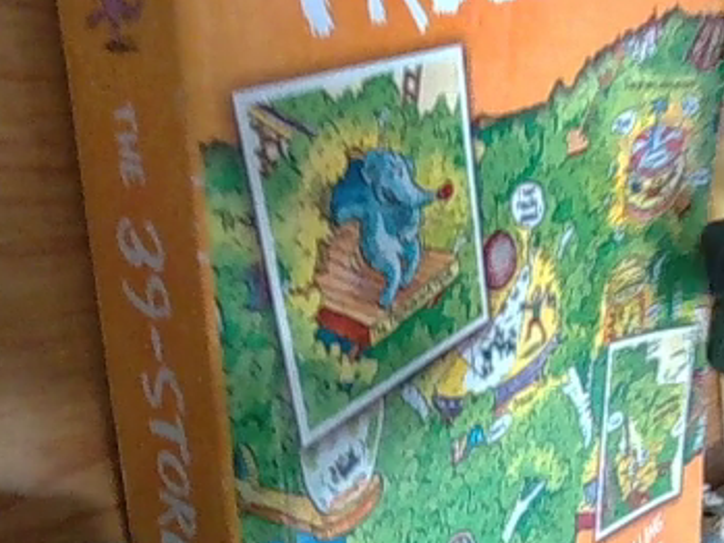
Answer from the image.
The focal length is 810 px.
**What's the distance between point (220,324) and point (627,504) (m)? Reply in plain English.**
It's about 0.111 meters.

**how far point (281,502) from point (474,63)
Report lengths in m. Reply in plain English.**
Around 0.057 meters.

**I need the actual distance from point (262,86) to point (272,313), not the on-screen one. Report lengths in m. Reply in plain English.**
0.022 meters

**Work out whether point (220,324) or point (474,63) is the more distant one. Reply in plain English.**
Point (474,63), by depth.

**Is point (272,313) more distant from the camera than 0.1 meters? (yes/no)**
No

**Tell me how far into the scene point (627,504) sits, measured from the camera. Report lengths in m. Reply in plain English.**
It's about 0.157 meters away.

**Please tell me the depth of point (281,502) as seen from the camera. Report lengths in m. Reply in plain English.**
That's 0.087 meters.

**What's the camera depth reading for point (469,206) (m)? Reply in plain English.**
Its depth is about 0.105 meters.

